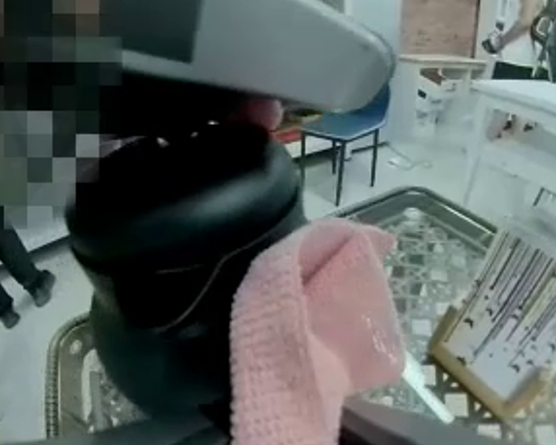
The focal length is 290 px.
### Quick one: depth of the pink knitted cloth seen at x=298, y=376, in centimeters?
7.0 centimeters

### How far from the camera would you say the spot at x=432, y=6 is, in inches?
99.5 inches

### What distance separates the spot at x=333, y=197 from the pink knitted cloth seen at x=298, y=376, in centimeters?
175.9 centimeters

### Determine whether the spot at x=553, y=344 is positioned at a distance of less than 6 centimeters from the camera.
no

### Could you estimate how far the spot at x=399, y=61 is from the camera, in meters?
2.295 meters

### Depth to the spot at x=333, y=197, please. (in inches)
70.3 inches

